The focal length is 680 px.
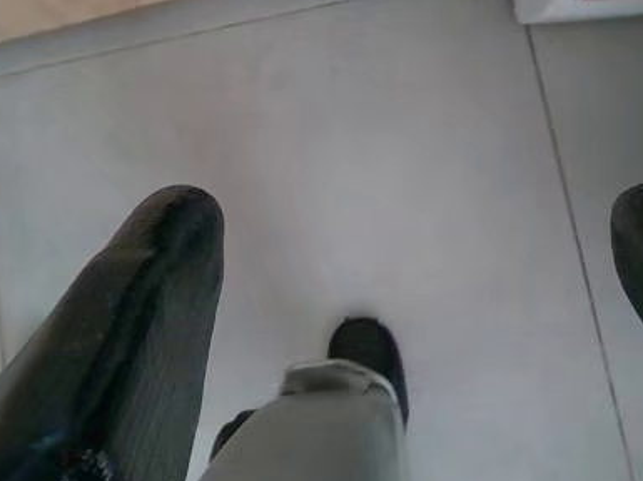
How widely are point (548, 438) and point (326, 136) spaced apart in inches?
13.68

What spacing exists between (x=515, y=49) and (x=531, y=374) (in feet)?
1.008

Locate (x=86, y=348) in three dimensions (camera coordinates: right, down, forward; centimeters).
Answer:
(-2.2, 1.0, 6.5)

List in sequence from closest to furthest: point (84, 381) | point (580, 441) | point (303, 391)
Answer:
point (84, 381) → point (303, 391) → point (580, 441)

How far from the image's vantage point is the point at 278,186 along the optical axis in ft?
2.155

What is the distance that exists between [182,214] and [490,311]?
0.574m

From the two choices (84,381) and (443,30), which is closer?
(84,381)

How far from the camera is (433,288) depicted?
25.09 inches

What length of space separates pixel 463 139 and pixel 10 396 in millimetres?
606

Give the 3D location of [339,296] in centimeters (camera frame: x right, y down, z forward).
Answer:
(1.7, 5.1, 64.8)

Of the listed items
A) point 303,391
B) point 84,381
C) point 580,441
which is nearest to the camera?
point 84,381

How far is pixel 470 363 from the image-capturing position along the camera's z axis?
0.632 m

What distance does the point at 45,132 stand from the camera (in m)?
0.692

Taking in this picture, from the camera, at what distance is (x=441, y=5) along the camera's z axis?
0.637 metres

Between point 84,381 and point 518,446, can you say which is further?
point 518,446

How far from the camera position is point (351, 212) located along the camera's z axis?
64.8 cm

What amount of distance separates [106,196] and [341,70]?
267mm

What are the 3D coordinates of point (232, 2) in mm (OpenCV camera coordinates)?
(-90, -241, 664)

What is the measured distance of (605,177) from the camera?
620mm

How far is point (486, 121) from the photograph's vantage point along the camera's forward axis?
0.633 m

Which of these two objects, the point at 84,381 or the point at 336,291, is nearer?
the point at 84,381

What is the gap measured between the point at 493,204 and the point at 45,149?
45.2 centimetres

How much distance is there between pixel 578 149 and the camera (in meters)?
0.622
